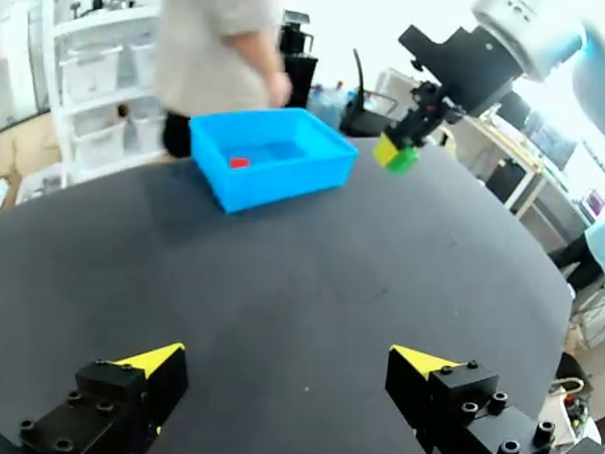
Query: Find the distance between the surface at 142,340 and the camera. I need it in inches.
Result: Approximately 9 inches
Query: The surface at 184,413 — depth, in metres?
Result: Approximately 0.18 metres
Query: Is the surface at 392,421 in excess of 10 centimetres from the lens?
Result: Yes
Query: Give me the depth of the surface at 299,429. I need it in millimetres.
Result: Approximately 201 millimetres
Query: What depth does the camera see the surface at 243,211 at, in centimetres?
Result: Approximately 38 centimetres
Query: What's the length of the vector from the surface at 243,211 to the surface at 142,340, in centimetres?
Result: Approximately 22 centimetres
